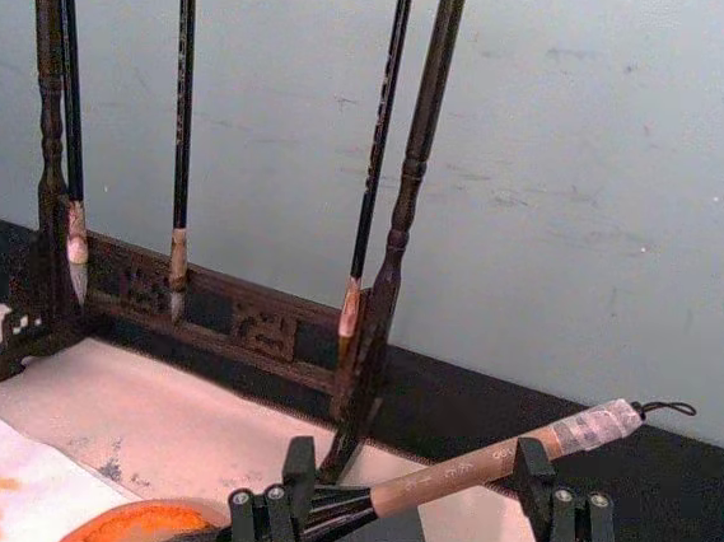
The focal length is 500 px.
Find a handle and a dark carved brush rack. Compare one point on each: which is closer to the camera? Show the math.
Handle: at (608, 421), depth ≈ 19.9 cm
Dark carved brush rack: at (261, 325), depth ≈ 33.7 cm
Depths: 19.9 < 33.7
Closer: handle
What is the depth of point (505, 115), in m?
0.413
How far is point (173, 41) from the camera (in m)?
0.480
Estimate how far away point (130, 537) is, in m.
0.248
